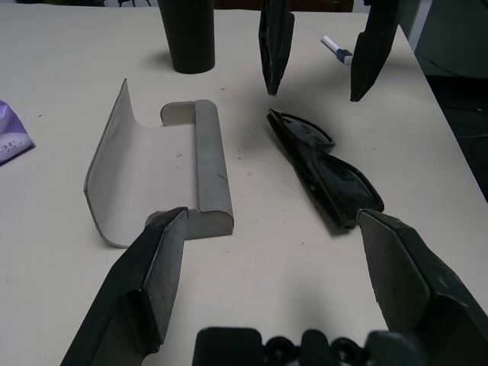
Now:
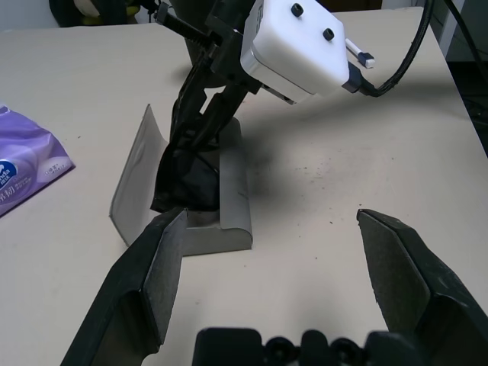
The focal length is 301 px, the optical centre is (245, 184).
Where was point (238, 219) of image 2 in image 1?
[218, 202]
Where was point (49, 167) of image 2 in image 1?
[3, 143]
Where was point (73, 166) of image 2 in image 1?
[33, 145]
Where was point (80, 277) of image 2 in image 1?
[39, 264]
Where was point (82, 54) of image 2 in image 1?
[45, 31]
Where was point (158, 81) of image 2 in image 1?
[130, 64]
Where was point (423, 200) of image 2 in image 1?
[403, 188]
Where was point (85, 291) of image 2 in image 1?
[45, 279]
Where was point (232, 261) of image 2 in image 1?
[211, 245]
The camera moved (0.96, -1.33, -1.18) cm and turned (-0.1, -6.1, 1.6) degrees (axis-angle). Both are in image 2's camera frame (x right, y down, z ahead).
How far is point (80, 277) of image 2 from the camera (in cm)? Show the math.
In image 1: (39, 264)
Lens distortion: small
Without the rotation = (39, 264) rotated by (0.1, 6.1, -1.6) degrees = (85, 263)
Shift in y = 263 - 277 = -14 px
Pixels from centre = 263 - 184 = 79 px
Depth = (focal length × move down - pixels from centre × move ahead) / shift = (301 × (-1.33) - 79 × (-1.18)) / (-14) = (-400.33 - (-93.22)) / (-14) = -307.11 / (-14) = 21.9 cm
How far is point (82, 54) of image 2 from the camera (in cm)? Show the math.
In image 1: (45, 31)
Lens distortion: small
Without the rotation = (45, 31) rotated by (0.1, 6.1, -1.6) degrees = (84, 45)
Shift in y = 45 - 54 = -9 px, too small to triangulate
Estimated depth ≈ 64.0 cm
